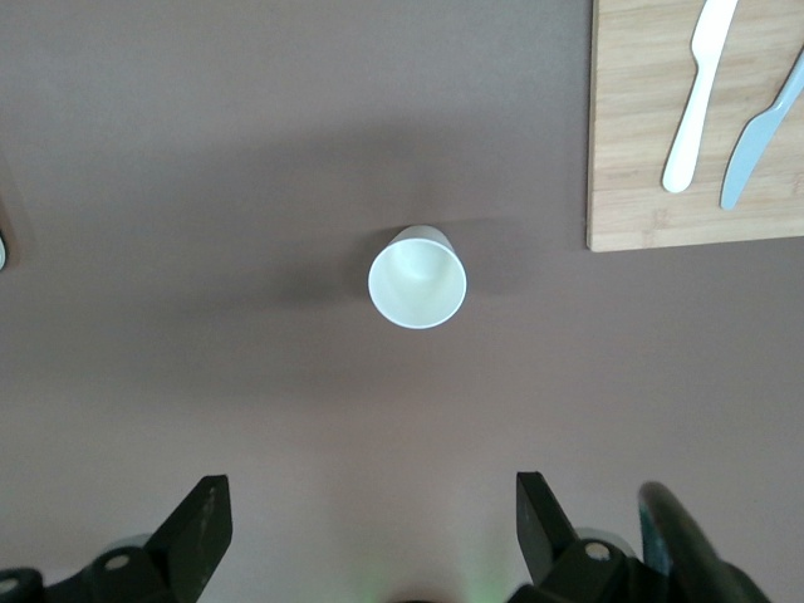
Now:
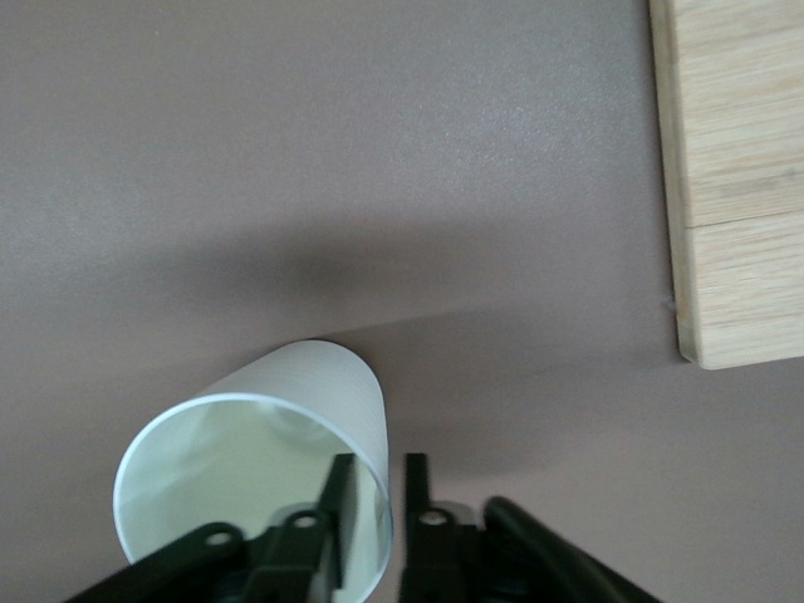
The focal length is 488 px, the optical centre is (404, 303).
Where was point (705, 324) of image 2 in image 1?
[595, 232]
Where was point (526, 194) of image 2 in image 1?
[526, 167]
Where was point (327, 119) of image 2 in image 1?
[442, 126]
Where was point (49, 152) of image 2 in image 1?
[313, 129]
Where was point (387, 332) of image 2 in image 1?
[457, 224]
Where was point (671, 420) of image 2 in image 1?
[579, 275]
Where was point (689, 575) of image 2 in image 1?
[579, 348]
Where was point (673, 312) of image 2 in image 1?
[585, 226]
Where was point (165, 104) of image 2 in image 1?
[370, 113]
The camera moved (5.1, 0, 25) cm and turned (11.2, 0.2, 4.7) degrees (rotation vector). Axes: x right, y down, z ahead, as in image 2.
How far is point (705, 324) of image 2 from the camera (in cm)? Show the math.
Match in image 1: (595, 232)
Lens distortion: small
Corrected for the turn = (595, 232) rotated by (-11.2, -0.2, -4.7) degrees = (588, 313)
Parallax in x = 588 − 705 = -117 px
Pixels from centre = 588 − 404 = 184 px
Depth = (focal length × move right − pixels from centre × move ahead) / parallax = (488 × 5.1 − 184 × 25) / (-117) = (2488.8 − 4600) / (-117) = -2111.2 / (-117) = 18.0 cm
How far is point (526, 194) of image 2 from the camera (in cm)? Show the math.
Match in image 1: (526, 167)
Lens distortion: small
Corrected for the turn = (526, 167) rotated by (-11.2, -0.2, -4.7) degrees = (513, 257)
Parallax in y = 257 − 194 = 63 px
Pixels from centre = 257 − 303 = -46 px
Depth = (focal length × move down − pixels from centre × move ahead) / parallax = (488 × 0 − (-46) × 25) / 63 = (0 − (-1150)) / 63 = 1150 / 63 = 18.3 cm
